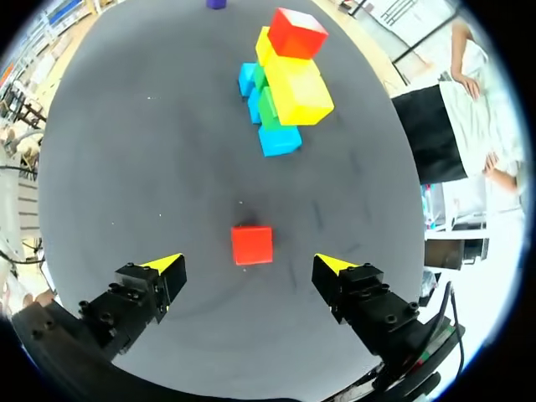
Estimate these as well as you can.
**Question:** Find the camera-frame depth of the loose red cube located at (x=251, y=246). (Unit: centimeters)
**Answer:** Maybe 13.7 centimeters.

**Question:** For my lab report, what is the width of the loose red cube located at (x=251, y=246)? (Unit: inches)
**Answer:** It's about 1.3 inches across.

